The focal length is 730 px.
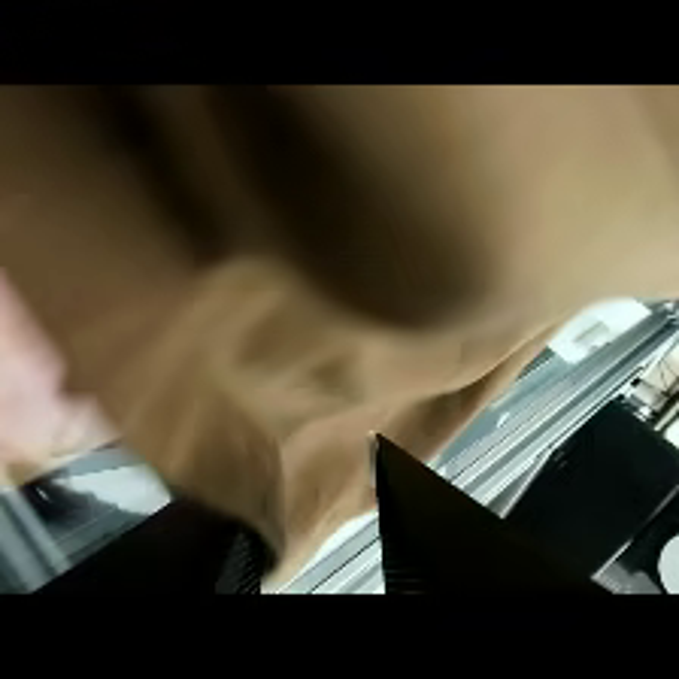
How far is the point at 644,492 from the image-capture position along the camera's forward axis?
48.0 centimetres

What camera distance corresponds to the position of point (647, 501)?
1.569 feet

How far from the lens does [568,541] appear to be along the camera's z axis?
1.641 feet

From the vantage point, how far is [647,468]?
48.2 cm

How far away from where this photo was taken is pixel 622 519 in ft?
1.588

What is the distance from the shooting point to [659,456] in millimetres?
481

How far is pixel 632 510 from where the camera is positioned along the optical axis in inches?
18.98

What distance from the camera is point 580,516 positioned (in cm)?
49.7

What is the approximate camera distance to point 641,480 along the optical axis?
1.581 feet
